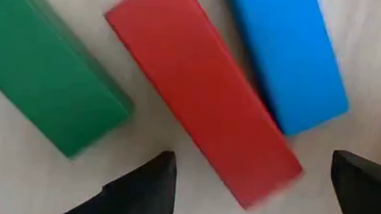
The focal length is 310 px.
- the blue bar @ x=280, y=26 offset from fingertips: right by 0.007 m, up by 0.046 m, forward by 0.002 m
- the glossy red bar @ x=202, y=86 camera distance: 0.093 m
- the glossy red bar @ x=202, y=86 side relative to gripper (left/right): left
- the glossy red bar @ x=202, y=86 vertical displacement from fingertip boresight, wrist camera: up by 0.029 m
